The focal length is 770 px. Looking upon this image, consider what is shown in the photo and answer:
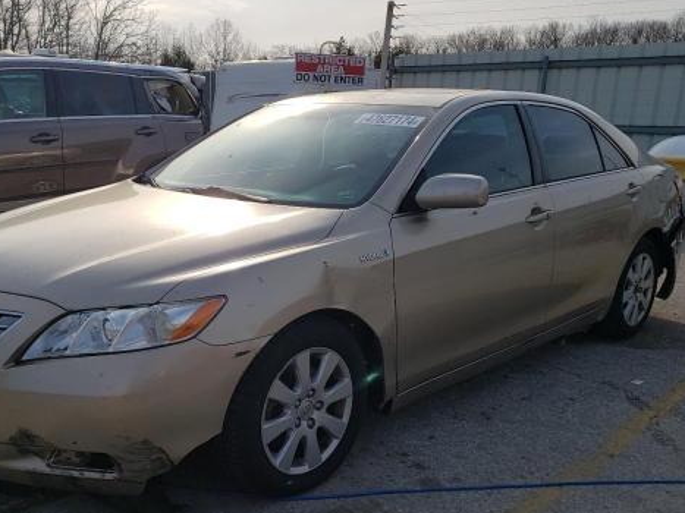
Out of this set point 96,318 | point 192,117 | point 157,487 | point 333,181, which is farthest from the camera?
point 192,117

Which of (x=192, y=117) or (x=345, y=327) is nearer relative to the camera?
(x=345, y=327)

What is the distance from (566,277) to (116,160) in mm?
4821

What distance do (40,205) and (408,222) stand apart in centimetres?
181

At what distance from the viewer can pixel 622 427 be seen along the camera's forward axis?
12.6 feet

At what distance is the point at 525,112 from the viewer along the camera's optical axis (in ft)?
14.4

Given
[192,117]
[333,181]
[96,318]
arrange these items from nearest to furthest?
[96,318]
[333,181]
[192,117]

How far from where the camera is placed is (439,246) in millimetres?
3467

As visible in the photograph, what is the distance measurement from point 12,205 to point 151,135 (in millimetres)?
1623

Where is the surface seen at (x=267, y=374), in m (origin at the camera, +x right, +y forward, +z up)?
(-0.27, 2.74, -0.43)

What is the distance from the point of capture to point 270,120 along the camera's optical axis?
428 centimetres

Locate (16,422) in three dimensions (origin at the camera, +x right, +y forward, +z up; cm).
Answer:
(-108, 248, -55)

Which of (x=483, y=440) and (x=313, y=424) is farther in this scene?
(x=483, y=440)

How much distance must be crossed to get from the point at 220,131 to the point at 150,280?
206 cm

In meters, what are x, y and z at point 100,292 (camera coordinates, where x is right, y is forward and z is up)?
(-0.82, 2.55, -0.12)

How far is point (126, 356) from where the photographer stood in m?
2.46

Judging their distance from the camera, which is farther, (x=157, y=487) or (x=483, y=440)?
(x=483, y=440)

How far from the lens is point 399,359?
332 cm

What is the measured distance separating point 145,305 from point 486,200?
1608 mm

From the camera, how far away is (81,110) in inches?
289

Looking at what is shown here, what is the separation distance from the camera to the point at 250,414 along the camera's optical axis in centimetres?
271

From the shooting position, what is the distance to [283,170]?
372cm

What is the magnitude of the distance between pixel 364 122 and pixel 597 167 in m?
1.75
